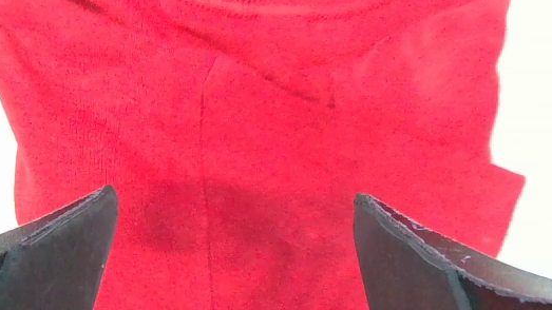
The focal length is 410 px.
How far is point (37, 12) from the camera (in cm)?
17.9
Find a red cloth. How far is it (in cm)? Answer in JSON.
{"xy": [241, 97], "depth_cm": 19.9}
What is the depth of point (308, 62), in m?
0.20
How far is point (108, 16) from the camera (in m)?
0.19
